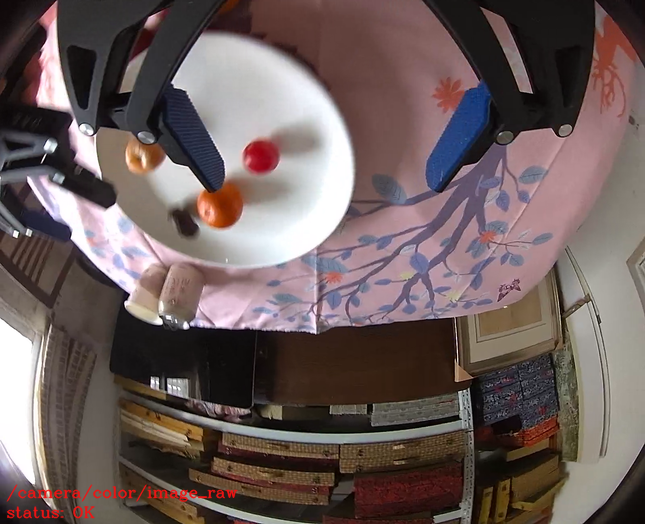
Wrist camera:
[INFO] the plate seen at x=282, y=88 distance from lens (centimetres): 14
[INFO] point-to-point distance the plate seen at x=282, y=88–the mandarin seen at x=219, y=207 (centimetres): 11
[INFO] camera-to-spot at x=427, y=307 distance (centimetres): 43
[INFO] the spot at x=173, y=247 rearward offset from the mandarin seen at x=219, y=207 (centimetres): 6
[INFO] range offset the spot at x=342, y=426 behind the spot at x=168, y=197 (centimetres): 73
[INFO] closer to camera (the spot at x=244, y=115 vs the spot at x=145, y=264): spot at x=244, y=115
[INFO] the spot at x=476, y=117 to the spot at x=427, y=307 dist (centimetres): 42
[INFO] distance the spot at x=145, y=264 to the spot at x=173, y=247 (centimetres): 14
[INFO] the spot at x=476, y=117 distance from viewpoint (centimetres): 6
